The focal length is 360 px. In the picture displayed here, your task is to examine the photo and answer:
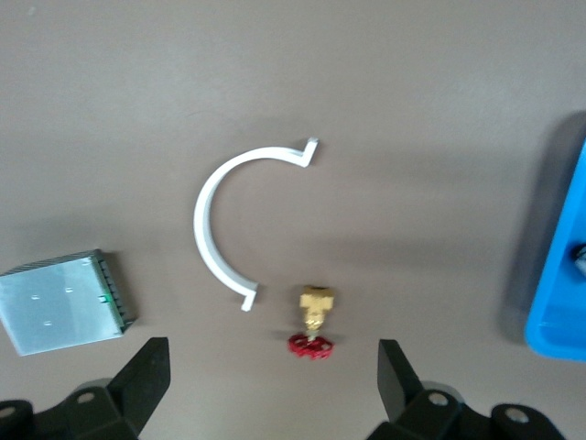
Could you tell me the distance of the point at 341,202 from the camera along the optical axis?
38.1 cm

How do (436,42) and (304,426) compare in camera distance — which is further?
(304,426)

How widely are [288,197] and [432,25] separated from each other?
0.709ft

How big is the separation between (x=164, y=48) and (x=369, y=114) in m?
0.21

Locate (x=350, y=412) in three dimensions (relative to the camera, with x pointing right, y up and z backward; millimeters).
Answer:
(70, -242, -453)

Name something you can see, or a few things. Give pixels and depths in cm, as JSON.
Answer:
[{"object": "grey ribbed block", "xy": [62, 302], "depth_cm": 38.7}]

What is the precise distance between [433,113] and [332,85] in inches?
4.12

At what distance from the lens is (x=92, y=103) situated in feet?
1.20

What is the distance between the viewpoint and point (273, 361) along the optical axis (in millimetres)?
439

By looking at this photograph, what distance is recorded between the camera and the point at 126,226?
0.40m

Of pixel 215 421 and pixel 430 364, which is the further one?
pixel 215 421

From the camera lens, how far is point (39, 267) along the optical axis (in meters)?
0.38

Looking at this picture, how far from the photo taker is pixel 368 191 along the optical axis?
0.38 metres

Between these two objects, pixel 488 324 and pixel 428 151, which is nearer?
pixel 428 151

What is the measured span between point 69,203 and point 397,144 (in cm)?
36.6

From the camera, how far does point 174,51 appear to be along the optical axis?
1.147ft

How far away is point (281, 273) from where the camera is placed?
40.7 cm

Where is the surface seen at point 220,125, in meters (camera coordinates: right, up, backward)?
(-0.078, 0.102, -0.366)
